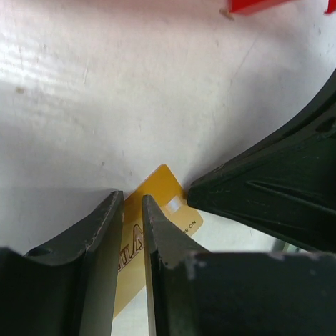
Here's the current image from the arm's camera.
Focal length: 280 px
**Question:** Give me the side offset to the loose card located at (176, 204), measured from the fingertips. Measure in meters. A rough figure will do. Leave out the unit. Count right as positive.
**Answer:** 0.03

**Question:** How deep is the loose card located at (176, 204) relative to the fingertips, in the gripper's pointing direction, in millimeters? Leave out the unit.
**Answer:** 11

